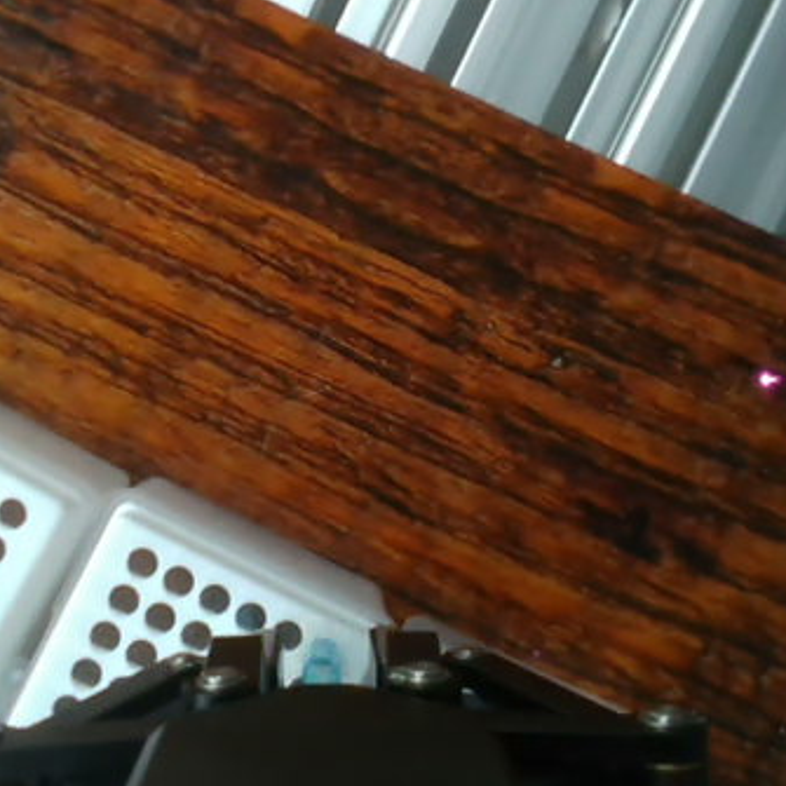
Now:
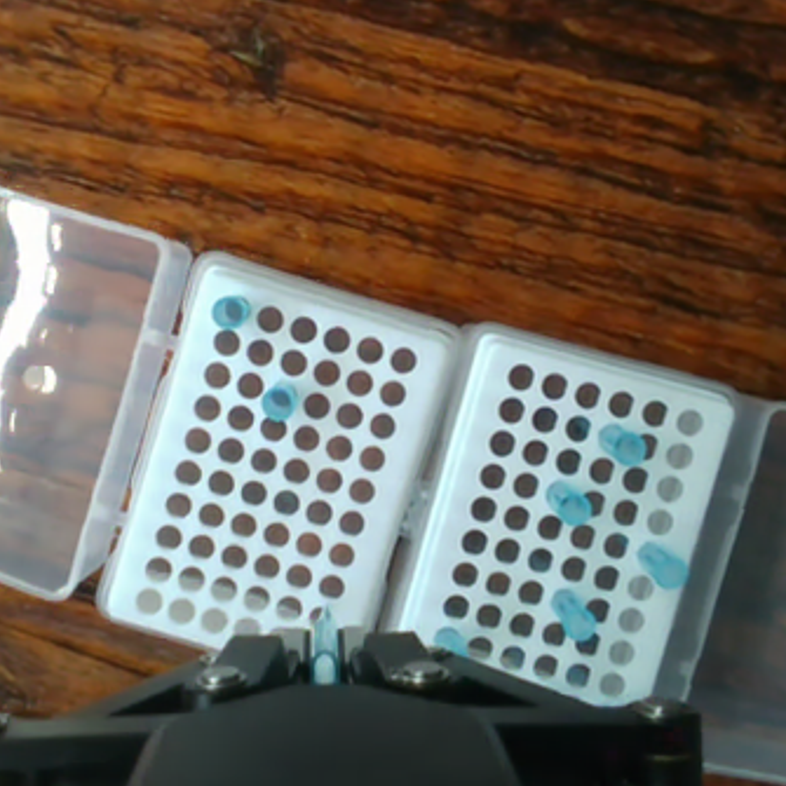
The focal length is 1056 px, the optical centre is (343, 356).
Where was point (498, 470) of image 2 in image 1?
[94, 667]
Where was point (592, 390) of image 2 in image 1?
[220, 595]
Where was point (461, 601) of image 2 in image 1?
out of view
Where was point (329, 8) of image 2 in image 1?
[73, 103]
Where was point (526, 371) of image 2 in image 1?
[149, 558]
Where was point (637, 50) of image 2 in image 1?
[396, 218]
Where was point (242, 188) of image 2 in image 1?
out of view
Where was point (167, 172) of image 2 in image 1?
out of view
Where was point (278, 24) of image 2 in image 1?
[12, 109]
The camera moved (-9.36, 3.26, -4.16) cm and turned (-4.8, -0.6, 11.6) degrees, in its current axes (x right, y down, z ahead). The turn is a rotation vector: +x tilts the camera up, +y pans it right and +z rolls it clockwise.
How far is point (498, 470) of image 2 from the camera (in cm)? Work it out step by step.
Same point in image 1: (94, 667)
Lens distortion: small
Corrected for the turn = (94, 667) rotated by (4.8, 0.6, -11.6) degrees = (168, 614)
Disparity in x = 168 - 498 = -330 px
Pixels from centre = 168 - 343 = -175 px
Depth = (focal length · move right - pixels from centre · move ahead) / disparity = (1056 · (-9.36) - (-175) · (-4.16)) / (-330) = (-9884.16 - 728) / (-330) = -10612.16 / (-330) = 32.2 cm
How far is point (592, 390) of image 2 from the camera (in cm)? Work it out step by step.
Same point in image 1: (220, 595)
Lens distortion: small
Corrected for the turn = (220, 595) rotated by (4.8, 0.6, -11.6) degrees = (274, 522)
Disparity in x = 274 - 592 = -318 px
Pixels from centre = 274 - 343 = -69 px
Depth = (focal length · move right - pixels from centre · move ahead) / disparity = (1056 · (-9.36) - (-69) · (-4.16)) / (-318) = (-9884.16 - 287.04) / (-318) = -10171.2 / (-318) = 32.0 cm
